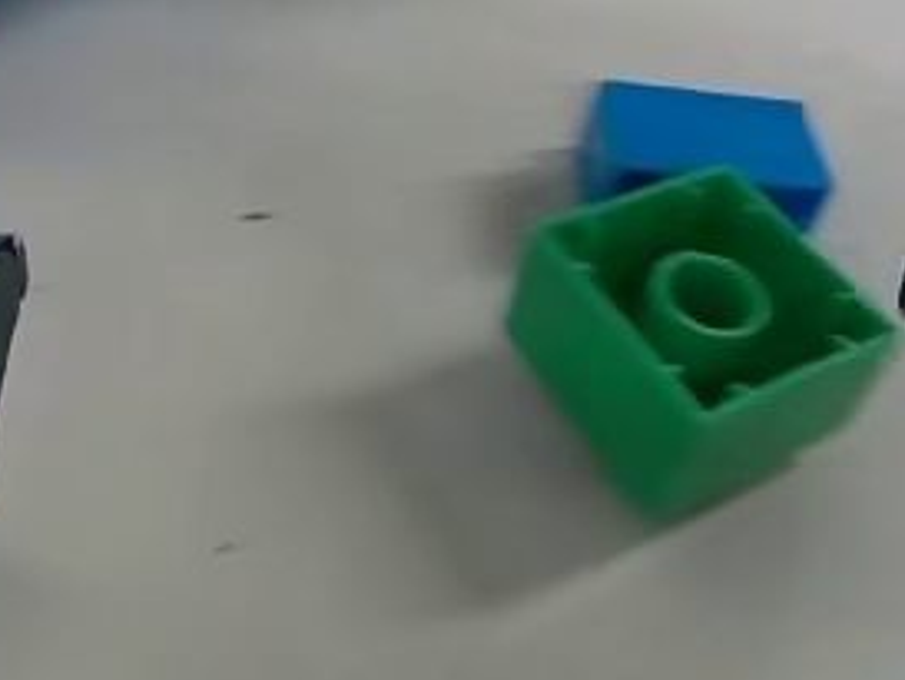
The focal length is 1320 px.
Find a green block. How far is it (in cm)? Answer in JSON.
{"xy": [704, 349], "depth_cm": 14.4}
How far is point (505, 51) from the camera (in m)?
0.211
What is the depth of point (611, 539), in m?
0.146
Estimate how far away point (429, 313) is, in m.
0.168
